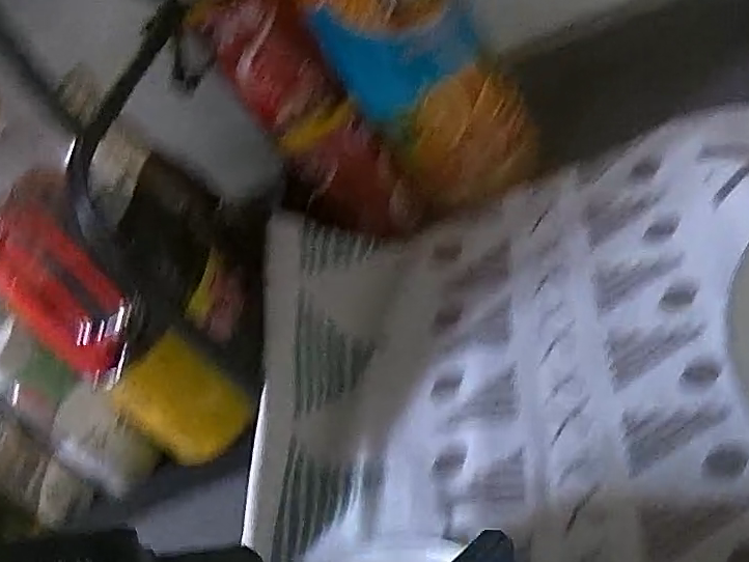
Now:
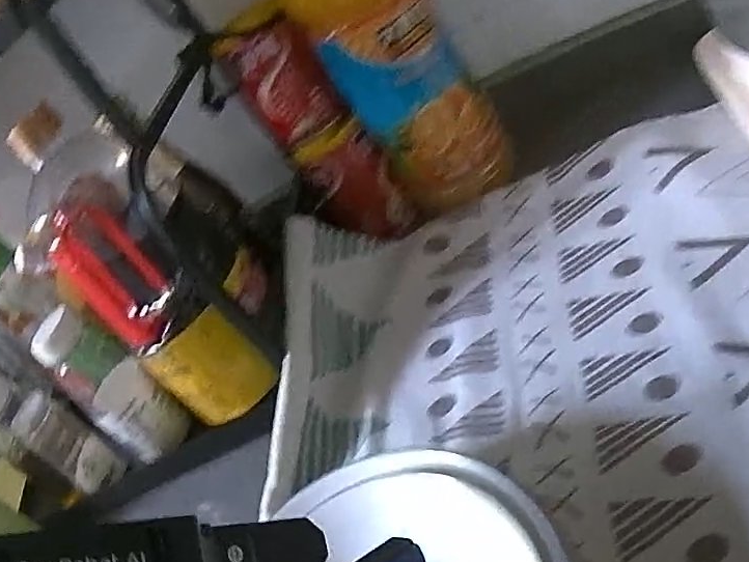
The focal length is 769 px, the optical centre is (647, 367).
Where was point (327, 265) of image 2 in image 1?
[316, 273]
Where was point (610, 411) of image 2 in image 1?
[659, 487]
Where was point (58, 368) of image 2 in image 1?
[11, 388]
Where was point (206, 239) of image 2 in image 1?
[169, 248]
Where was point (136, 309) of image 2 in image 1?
[86, 332]
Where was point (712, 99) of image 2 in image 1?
out of view
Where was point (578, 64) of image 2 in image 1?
[617, 41]
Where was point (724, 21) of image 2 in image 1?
out of view
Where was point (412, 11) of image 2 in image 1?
out of view
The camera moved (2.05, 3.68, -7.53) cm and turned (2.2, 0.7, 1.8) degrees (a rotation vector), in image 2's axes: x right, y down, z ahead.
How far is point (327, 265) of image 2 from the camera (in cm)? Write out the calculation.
Same point in image 1: (316, 273)
Lens distortion: too large to triangulate
Depth ≈ 47.3 cm
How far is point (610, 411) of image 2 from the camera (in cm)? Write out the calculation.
Same point in image 1: (659, 487)
Lens distortion: small
With the camera's turn undone = (659, 487) rotated by (-2.2, -0.7, -1.8) degrees = (654, 517)
Shift in y = 517 - 411 = 106 px
Pixels from centre = 517 - 367 = 150 px
Depth = (focal length · move down - pixels from centre · move ahead) / shift = (769 · 3.68 - 150 · (-7.53)) / 106 = (2829.92 - (-1129.5)) / 106 = 3959.42 / 106 = 37.4 cm
